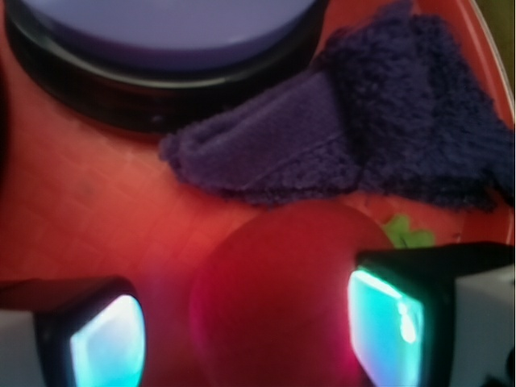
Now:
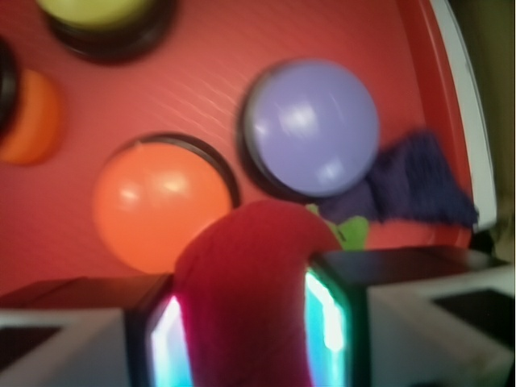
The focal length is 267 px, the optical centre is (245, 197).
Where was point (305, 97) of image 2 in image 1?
out of view
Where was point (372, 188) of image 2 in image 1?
[339, 84]
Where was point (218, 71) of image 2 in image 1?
out of view
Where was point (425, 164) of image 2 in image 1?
[445, 69]
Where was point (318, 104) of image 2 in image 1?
out of view
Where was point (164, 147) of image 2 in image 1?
out of view
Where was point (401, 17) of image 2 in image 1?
out of view
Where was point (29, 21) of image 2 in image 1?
out of view
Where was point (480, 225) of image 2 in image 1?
out of view
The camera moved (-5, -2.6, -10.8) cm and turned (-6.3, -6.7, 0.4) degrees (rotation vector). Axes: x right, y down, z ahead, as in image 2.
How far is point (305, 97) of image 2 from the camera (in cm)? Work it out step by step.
Same point in image 1: out of view, so can't triangulate
Estimated depth ≈ 14.0 cm
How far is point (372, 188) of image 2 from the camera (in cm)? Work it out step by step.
Same point in image 1: (339, 84)
Lens distortion: small
Without the rotation = (339, 84) rotated by (6.3, 6.7, -0.4) degrees = (382, 40)
Disparity in y = 40 − 188 = -148 px
Pixels from centre = 40 − 197 = -157 px
Depth = (focal length × move down − pixels from centre × move ahead) ÷ disparity = (267 × (-2.6) − (-157) × (-10.8)) ÷ (-148) = (-694.2 − 1695.6) ÷ (-148) = -2389.8 ÷ (-148) = 16.1 cm
